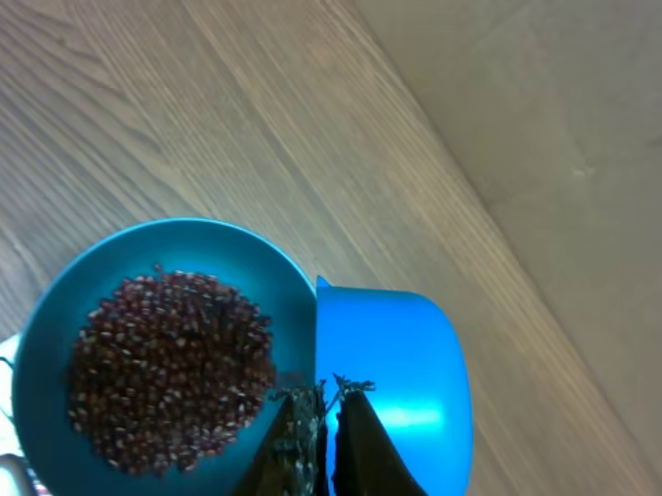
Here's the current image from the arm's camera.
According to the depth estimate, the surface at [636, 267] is 39.7 cm from the camera.
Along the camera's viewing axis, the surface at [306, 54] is 42.8 cm out.
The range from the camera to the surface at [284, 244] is 38.6 cm.
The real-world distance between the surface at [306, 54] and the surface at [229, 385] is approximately 31.0 cm.
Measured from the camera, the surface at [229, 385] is 29.5 cm away.
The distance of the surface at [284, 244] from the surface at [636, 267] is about 31.7 cm.
